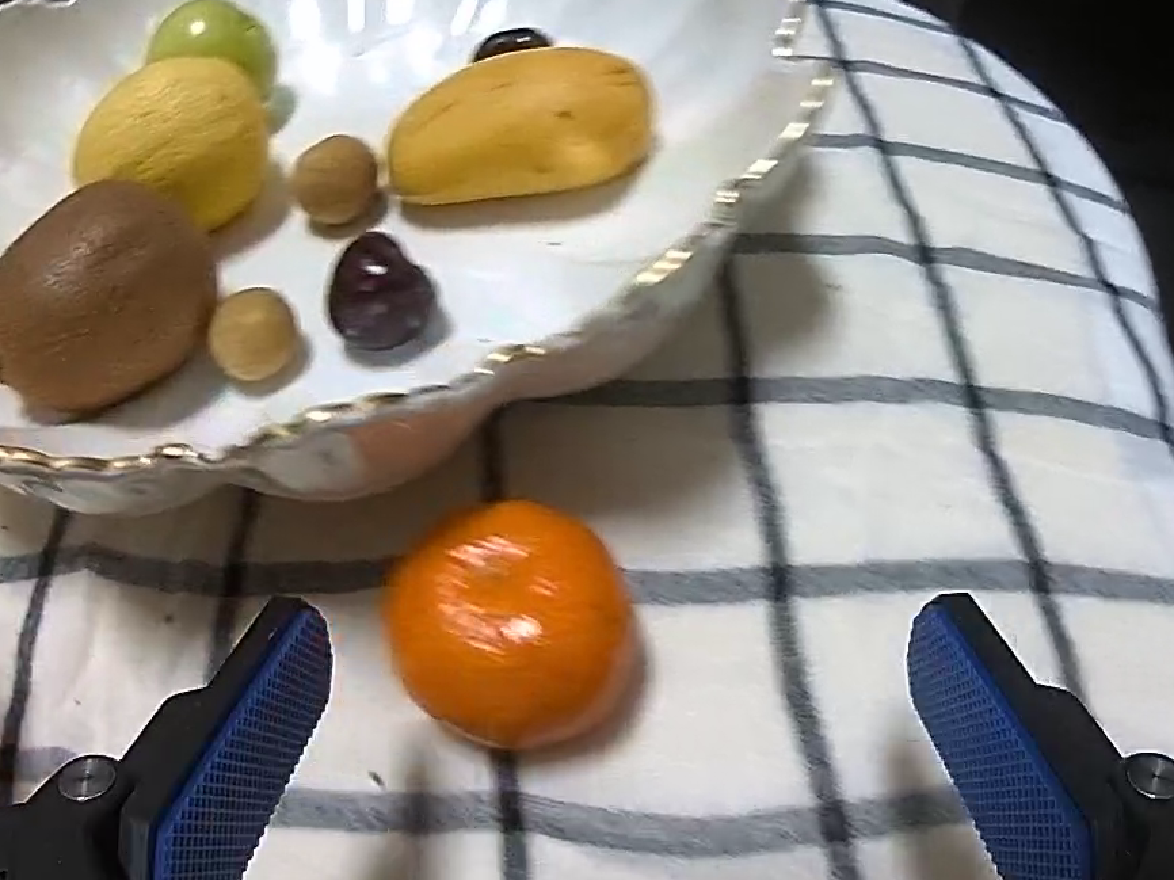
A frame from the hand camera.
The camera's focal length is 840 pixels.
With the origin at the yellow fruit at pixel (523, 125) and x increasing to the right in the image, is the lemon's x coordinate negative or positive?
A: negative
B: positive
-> A: negative
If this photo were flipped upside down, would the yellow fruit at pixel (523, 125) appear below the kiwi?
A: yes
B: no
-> A: yes
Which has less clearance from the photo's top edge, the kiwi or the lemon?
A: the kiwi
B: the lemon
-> B: the lemon
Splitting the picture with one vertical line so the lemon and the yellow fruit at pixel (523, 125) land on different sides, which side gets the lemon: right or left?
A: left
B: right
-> A: left
